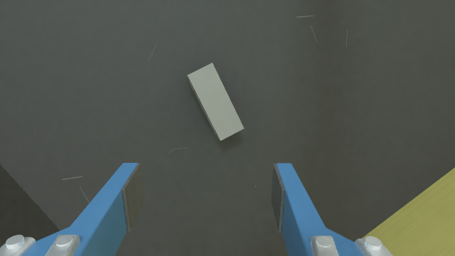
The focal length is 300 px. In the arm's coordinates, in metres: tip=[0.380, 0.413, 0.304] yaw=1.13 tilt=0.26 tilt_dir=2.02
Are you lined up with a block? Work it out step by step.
Block: at (215, 102)
Going straight down, the gripper lands at: (188, 123)
Error right in the image ≈ 0.030 m
Error up in the image ≈ 0.031 m
Image right, in the arm's axes = (cos(yaw), sin(yaw)) = (cos(1.13), sin(1.13)) = (0.427, 0.904)
Image up, in the arm's axes = (-sin(yaw), cos(yaw)) = (-0.904, 0.427)
Move = error right × image right + error up × image up = 0.030 × (0.427, 0.904) + 0.031 × (-0.904, 0.427) = (-0.015, 0.040) m
Goal = tip + move = (0.380, 0.413) + (-0.015, 0.040) = (0.365, 0.453) m
Length of the move = √((-0.015)² + 0.040²) = 0.043 m
Lined up (within 0.02 m)? 0.043 ≥ 0.02, so no
